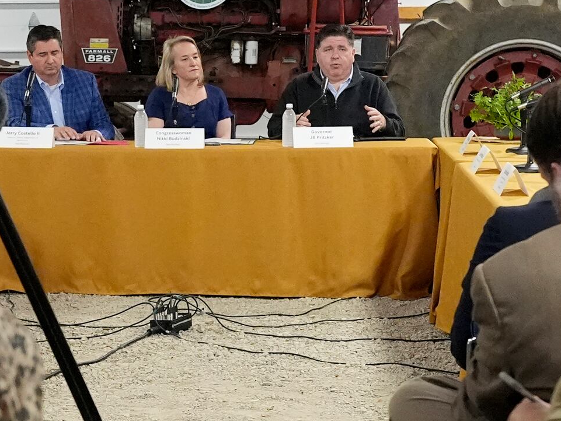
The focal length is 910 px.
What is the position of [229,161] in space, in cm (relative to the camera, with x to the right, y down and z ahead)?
(-21, -20, 373)

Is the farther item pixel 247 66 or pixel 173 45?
pixel 247 66

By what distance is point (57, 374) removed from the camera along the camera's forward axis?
3082mm

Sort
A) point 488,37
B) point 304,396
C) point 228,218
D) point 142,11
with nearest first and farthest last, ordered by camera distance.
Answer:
point 304,396
point 228,218
point 488,37
point 142,11

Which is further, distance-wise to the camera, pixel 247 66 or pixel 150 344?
pixel 247 66

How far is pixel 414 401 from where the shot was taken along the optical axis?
1.83 m

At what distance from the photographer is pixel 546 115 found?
5.40 ft

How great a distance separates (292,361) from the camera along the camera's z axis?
3163 millimetres

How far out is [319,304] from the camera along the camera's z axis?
149 inches

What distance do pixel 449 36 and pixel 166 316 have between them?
6.68ft

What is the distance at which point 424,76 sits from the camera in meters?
4.57

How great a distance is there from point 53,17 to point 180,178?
3.87m

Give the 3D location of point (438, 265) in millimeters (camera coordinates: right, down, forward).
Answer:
(617, 216, 3530)

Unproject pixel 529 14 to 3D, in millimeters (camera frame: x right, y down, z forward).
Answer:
(1215, -959, 4441)

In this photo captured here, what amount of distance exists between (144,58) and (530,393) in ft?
14.4

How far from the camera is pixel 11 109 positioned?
4409 millimetres

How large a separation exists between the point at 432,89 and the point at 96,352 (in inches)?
87.6

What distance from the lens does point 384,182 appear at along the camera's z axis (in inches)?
147

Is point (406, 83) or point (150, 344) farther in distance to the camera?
point (406, 83)

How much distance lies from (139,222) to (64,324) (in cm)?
52

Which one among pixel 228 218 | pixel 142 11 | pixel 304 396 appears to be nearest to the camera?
pixel 304 396

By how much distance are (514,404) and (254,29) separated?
4.10 metres

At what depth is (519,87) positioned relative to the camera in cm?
349
